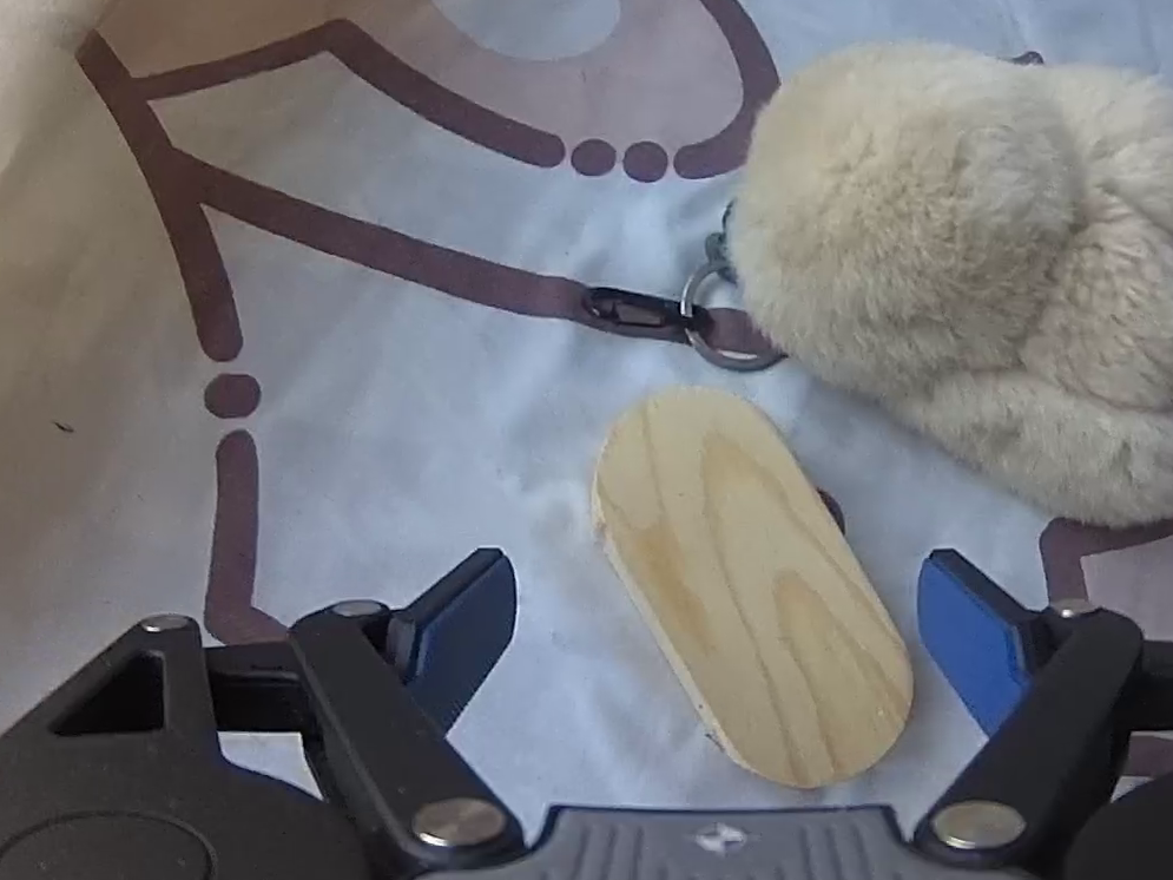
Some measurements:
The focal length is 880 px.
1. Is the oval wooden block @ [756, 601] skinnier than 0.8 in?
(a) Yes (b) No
b
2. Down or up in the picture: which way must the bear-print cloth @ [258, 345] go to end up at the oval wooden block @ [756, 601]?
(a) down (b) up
a
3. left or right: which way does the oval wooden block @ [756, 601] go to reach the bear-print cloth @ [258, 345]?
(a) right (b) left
b
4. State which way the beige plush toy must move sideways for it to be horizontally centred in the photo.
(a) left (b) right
a
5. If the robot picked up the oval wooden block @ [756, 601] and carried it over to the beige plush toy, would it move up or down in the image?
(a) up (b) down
a
